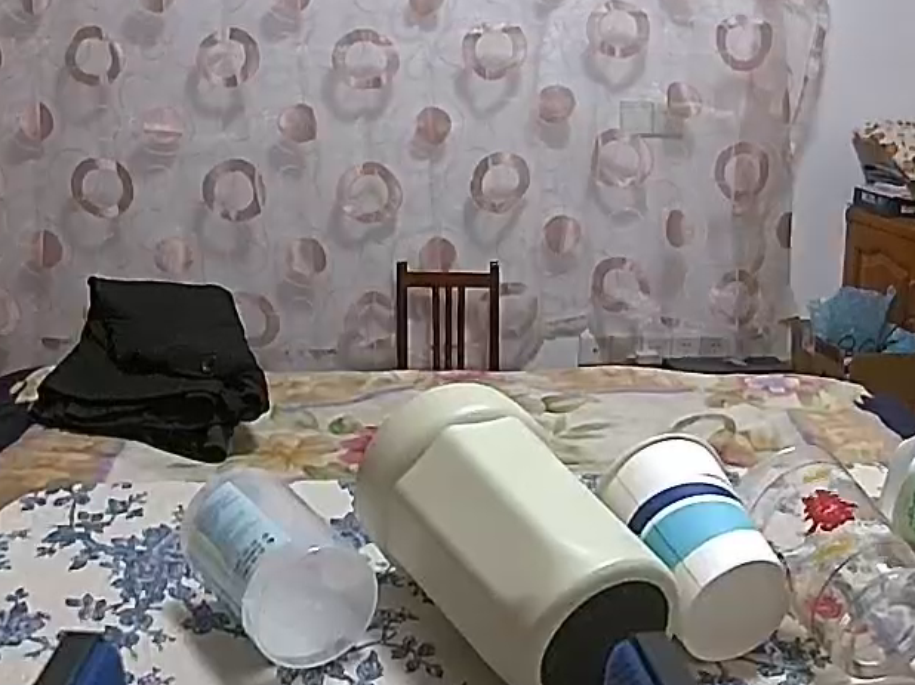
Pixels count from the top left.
**Question:** Suppose the frosted plastic cup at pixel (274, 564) gets bumped rightward in the photo. Does that move it toward the centre?
**Answer:** Yes.

**Question:** Mirror this picture across its horizontal midline: is the frosted plastic cup now left or right of centre?
**Answer:** Left.

